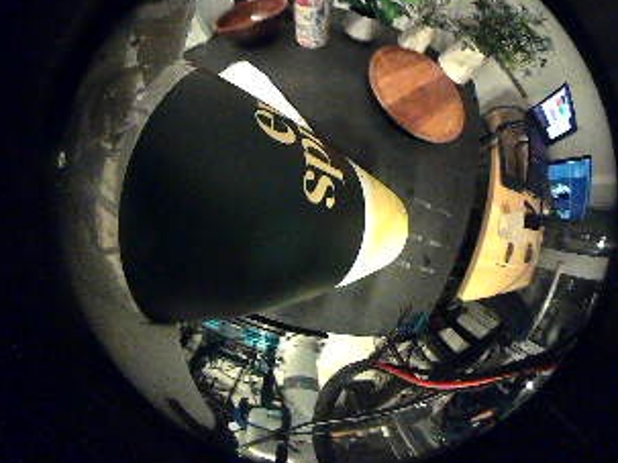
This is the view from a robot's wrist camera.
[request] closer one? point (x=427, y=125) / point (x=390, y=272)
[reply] point (x=427, y=125)
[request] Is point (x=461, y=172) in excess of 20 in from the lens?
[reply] no
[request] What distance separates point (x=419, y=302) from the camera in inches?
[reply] 12.8
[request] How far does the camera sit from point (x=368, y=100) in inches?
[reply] 8.7
